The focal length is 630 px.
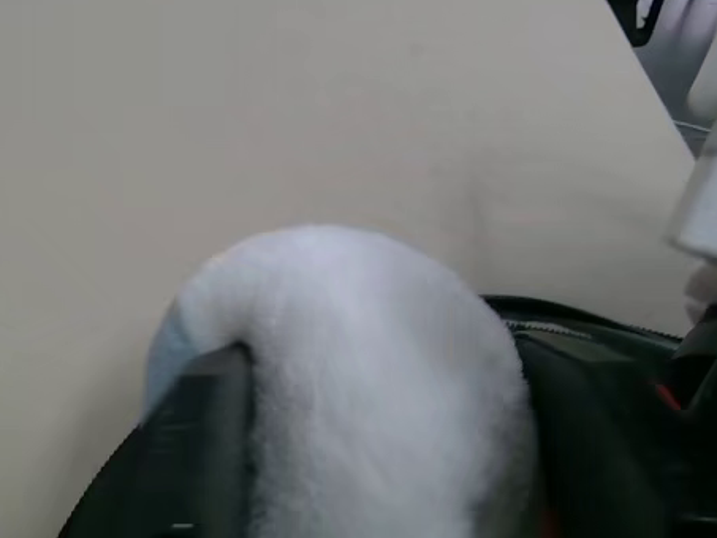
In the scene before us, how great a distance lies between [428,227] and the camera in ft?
0.754

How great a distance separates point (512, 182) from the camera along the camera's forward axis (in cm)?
25.3

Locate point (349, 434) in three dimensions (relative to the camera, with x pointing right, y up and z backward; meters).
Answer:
(-0.001, -0.021, -0.079)

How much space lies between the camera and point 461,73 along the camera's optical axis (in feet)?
1.015

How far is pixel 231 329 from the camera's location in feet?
0.321

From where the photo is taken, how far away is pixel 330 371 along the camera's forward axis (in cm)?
8.4

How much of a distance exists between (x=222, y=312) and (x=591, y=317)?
0.366 feet

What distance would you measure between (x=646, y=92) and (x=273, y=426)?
29.3cm

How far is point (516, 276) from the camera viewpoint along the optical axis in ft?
0.705

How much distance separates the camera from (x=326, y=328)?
0.088 metres

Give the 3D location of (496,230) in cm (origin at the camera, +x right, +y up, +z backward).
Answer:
(5.0, 1.4, -23.2)

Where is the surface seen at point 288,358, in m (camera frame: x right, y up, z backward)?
(-0.010, -0.013, -0.087)

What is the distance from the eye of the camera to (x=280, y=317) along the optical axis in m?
0.092

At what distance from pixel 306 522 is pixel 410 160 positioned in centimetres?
19.8

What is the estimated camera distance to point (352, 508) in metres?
0.077
